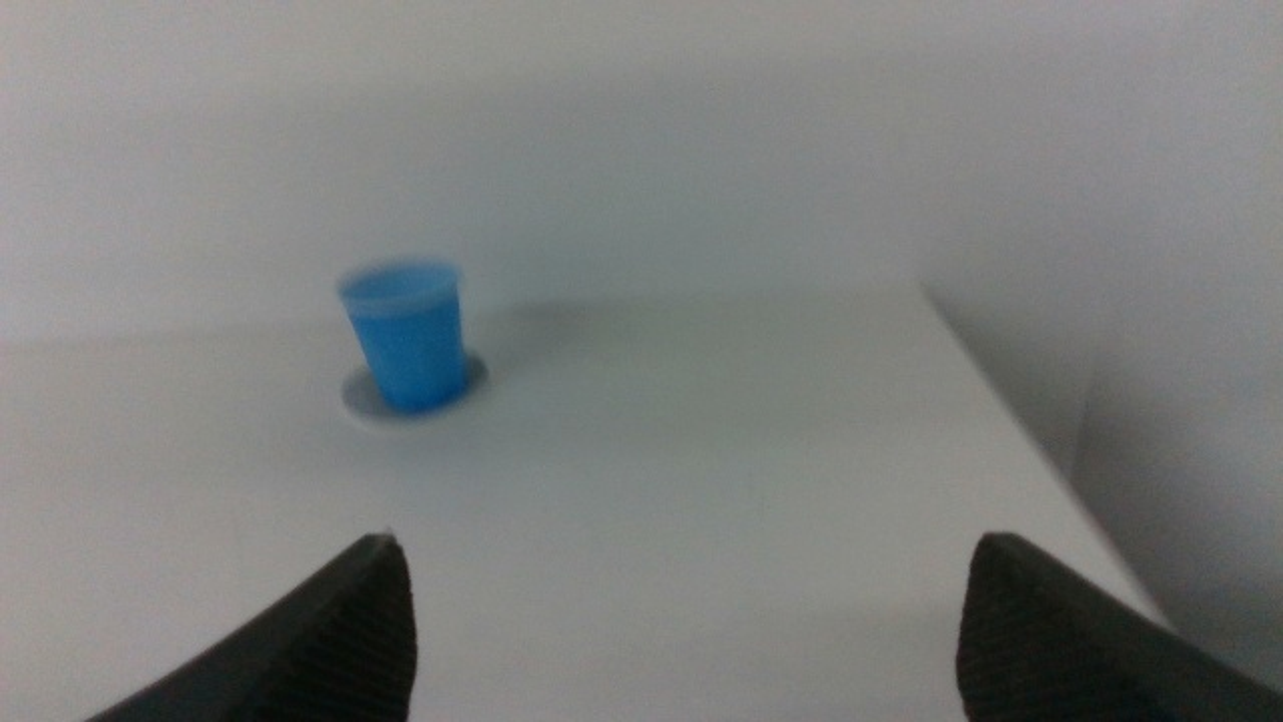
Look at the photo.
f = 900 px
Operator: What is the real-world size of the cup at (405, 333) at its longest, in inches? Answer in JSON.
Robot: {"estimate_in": 3.7}
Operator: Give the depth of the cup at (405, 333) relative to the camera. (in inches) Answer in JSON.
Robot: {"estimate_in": 20.1}
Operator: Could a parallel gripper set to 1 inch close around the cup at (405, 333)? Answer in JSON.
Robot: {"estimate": false}
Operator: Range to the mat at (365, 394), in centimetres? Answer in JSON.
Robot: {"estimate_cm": 57.3}
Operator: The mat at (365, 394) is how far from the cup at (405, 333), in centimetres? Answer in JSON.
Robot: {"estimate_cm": 8.3}
